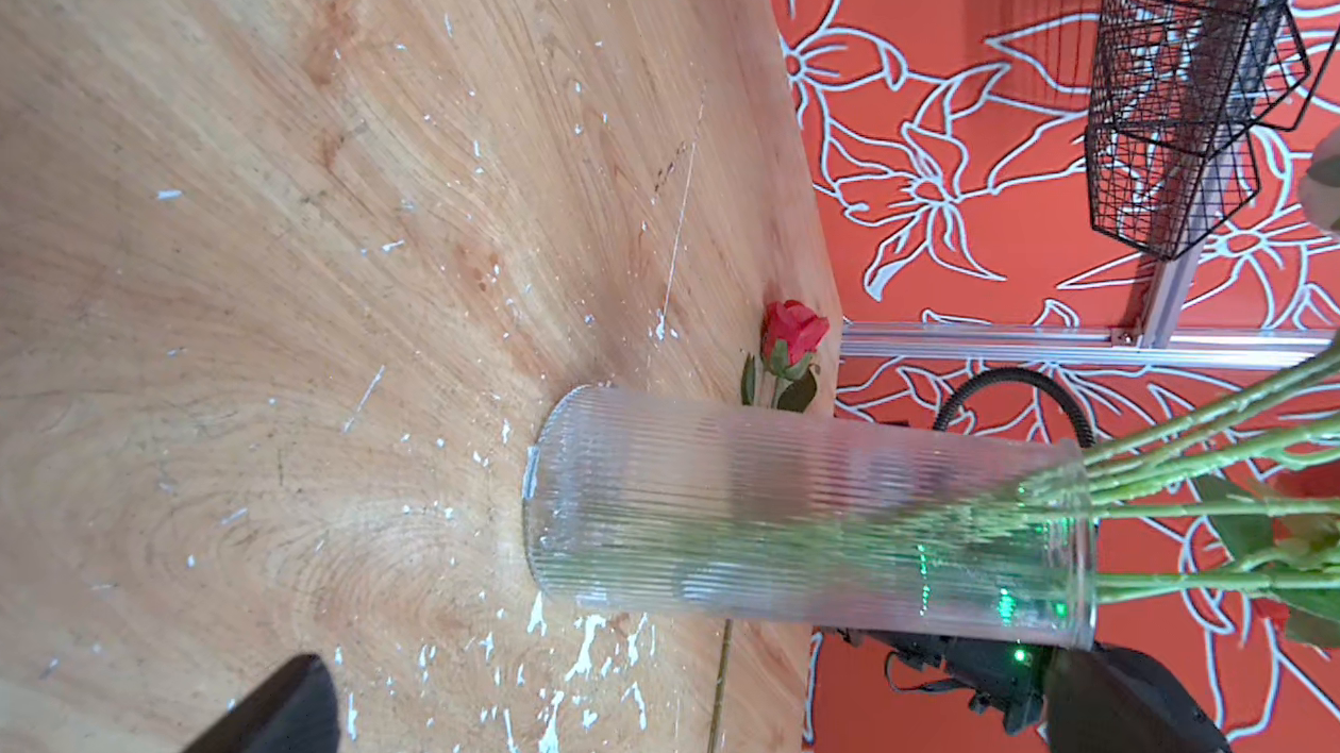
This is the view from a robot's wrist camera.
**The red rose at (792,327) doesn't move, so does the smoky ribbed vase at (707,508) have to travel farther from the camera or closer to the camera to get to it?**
Farther.

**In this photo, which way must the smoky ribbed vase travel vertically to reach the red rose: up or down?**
Up.

